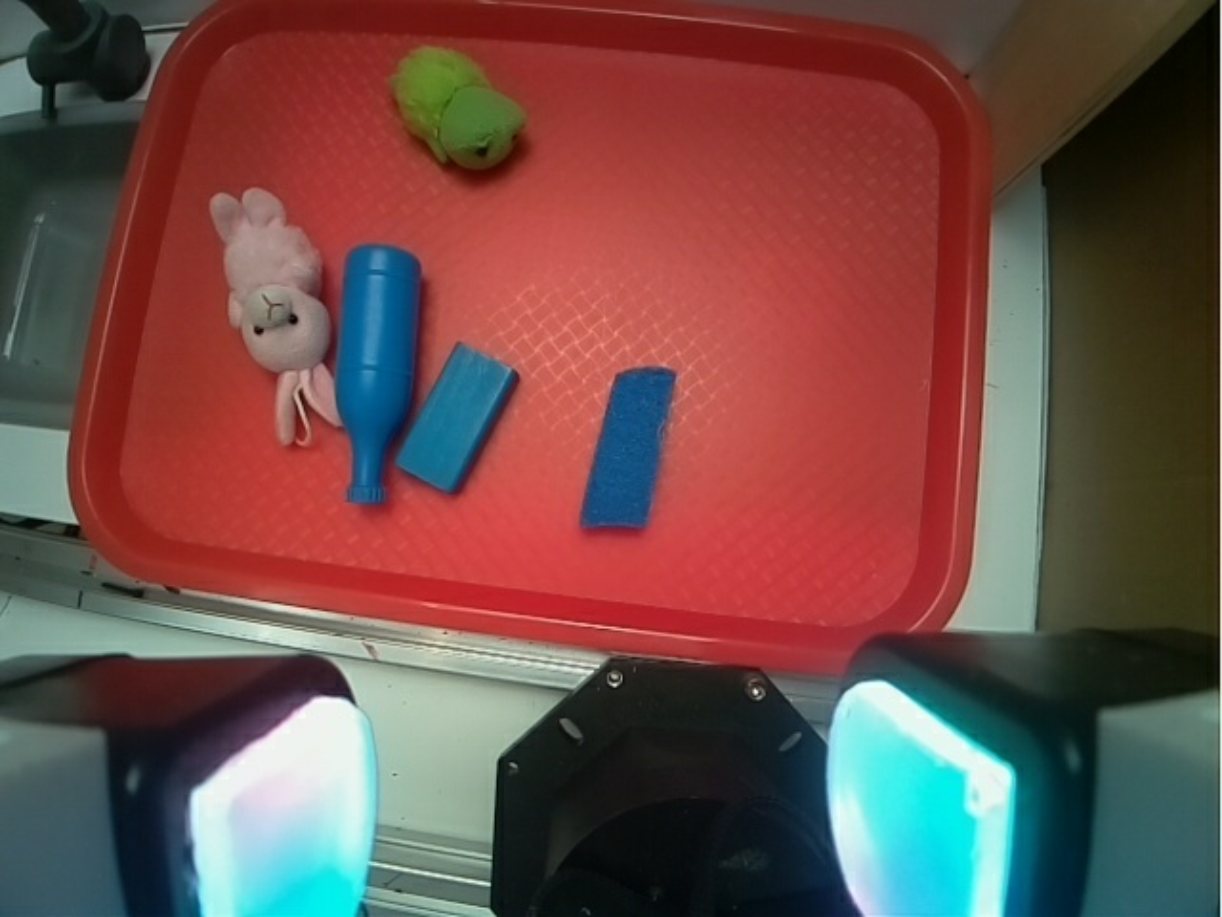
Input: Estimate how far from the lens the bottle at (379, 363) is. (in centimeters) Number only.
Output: 27.2
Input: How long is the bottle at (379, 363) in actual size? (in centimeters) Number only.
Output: 11.4
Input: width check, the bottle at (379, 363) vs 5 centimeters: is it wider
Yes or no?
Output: No.
